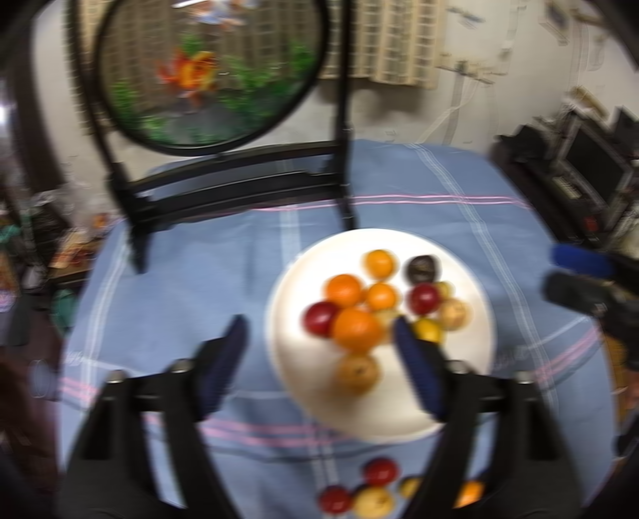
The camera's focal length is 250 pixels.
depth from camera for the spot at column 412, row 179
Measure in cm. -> about 42.1 cm
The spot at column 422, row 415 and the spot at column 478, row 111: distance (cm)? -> about 124.6 cm
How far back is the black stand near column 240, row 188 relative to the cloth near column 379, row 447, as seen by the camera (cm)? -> about 16.6 cm
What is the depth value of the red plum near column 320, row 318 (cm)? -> about 22.7 cm
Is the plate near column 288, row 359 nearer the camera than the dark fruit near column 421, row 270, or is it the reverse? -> the plate
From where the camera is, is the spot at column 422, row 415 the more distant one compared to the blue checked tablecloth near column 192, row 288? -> no
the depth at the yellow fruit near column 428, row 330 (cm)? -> about 21.8 cm
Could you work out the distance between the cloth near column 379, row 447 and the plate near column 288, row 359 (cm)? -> about 13.1 cm
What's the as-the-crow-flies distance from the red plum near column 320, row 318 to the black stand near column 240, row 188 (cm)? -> about 23.1 cm
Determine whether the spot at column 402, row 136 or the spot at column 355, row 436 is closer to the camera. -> the spot at column 355, row 436
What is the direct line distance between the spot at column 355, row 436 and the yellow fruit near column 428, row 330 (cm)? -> about 12.3 cm
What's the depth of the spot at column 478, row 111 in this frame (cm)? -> about 84.0 cm
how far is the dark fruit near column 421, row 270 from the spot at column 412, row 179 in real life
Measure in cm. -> about 21.5 cm
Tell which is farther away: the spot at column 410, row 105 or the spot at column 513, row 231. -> the spot at column 410, row 105
